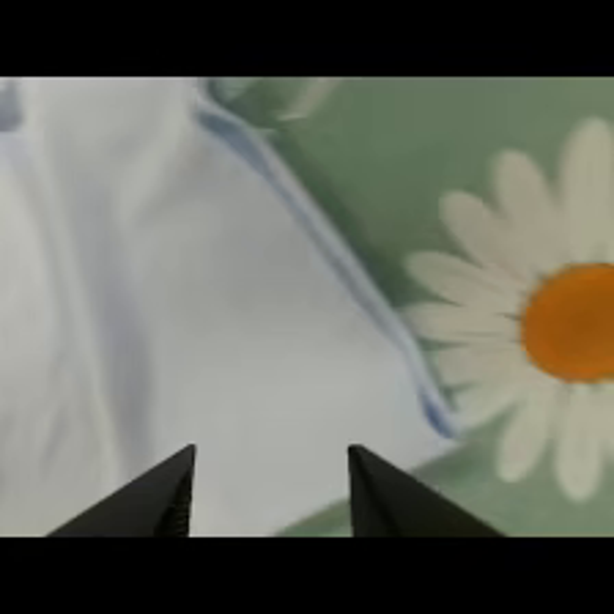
Q: Quick one: depth of pixel <555, 365>?
[A] 0.209 metres
[B] 0.148 metres
A: A
Q: Give the 3D distance separating pixel <516, 97> and pixel <239, 102>.
[A] 0.162 metres
[B] 0.071 metres
[C] 0.107 metres
A: C
Q: What distance separates pixel <530, 508> from the camera?
[A] 0.231 metres
[B] 0.125 metres
A: A
Q: does pixel <239, 102> exceed 0.4 metres in distance from the camera
[A] No
[B] Yes
A: A
Q: Guess how far pixel <409, 371> is from the lens.
[A] 0.243 metres
[B] 0.391 metres
A: A
Q: Tell me the distance from the camera to pixel <259, 297>.
[A] 0.187 metres
[B] 0.412 metres
[C] 0.278 metres
A: C
Q: Depth estimate for pixel <516, 97>, please.
[A] 0.507 metres
[B] 0.190 metres
[C] 0.310 metres
A: B
